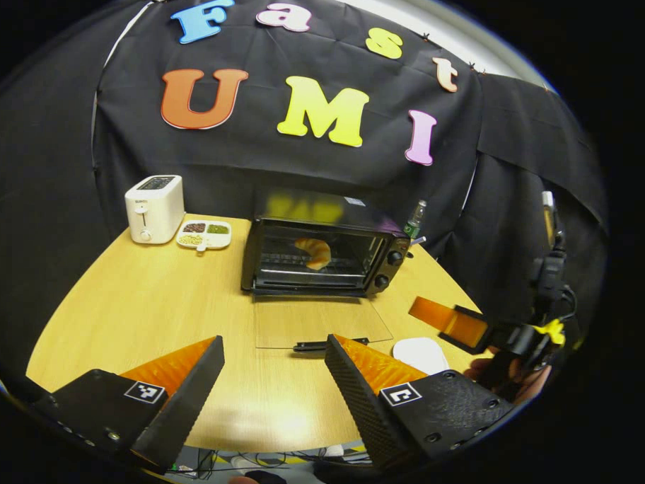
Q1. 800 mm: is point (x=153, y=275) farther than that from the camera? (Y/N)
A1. N

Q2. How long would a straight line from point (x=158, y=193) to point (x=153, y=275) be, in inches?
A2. 8.8

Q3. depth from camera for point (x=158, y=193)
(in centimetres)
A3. 42.1

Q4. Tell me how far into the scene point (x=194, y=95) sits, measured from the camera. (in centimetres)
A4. 52.1

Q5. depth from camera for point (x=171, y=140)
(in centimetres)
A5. 57.0

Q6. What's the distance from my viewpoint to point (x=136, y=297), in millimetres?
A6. 309

